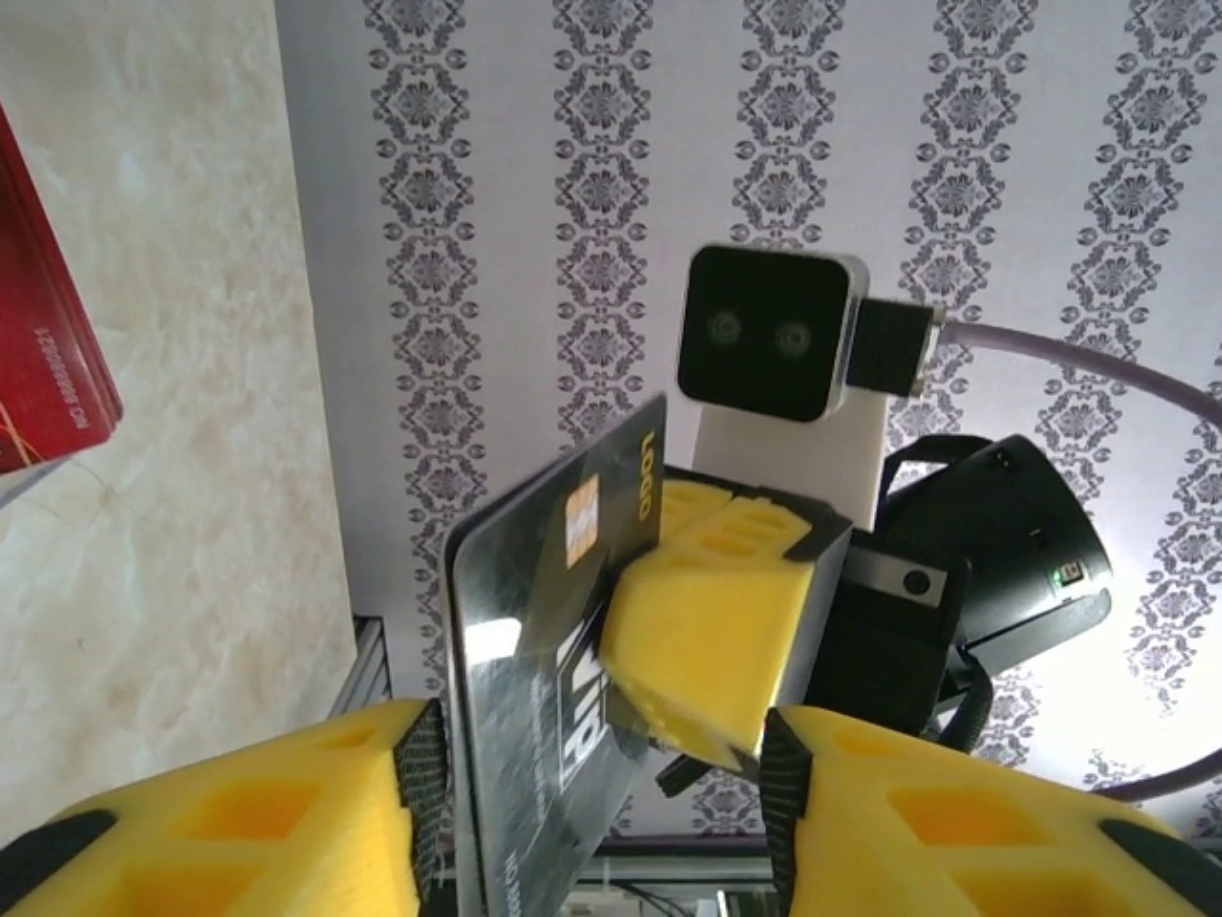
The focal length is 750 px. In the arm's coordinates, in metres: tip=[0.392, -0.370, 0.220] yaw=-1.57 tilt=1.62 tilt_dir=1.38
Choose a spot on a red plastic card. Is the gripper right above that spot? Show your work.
Red plastic card: pixel (42, 335)
Spot straight below the gripper: (495, 743)
Offset right in the picture: about -0.109 m
Offset up in the picture: about -0.003 m
Picture right, in the arm's axes = (cos(yaw), sin(yaw)) = (cos(-1.57), sin(-1.57)) = (0.001, -1.000)
Picture up, in the arm's axes = (-sin(yaw), cos(yaw)) = (1.000, 0.001)
Move = offset right * picture right + offset up * picture up = -0.109 * (0.001, -1.000) + (-0.003) * (1.000, 0.001) = (-0.003, 0.109) m
Goal = tip + move = (0.392, -0.370) + (-0.003, 0.109) = (0.389, -0.261) m
Length of the move = sqrt((-0.003)^2 + 0.109^2) = 0.109 m
Lined up (within 0.02 m)? 0.109 >= 0.02, so no
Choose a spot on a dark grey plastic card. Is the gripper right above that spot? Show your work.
Dark grey plastic card: pixel (545, 669)
Spot straight below the gripper: (495, 743)
Offset right in the picture: about -0.012 m (measured parallel to the ground, though from here the point appears right of the landing spot)
Offset up in the picture: about 0.002 m
Picture right, in the arm's axes = (cos(yaw), sin(yaw)) = (cos(-1.57), sin(-1.57)) = (0.001, -1.000)
Picture up, in the arm's axes = (-sin(yaw), cos(yaw)) = (1.000, 0.001)
Move = offset right * picture right + offset up * picture up = -0.012 * (0.001, -1.000) + 0.002 * (1.000, 0.001) = (0.002, 0.012) m
Goal = tip + move = (0.392, -0.370) + (0.002, 0.012) = (0.394, -0.358) m
Length of the move = sqrt(0.002^2 + 0.012^2) = 0.012 m
Lined up (within 0.02 m)? 0.012 < 0.02, so yes
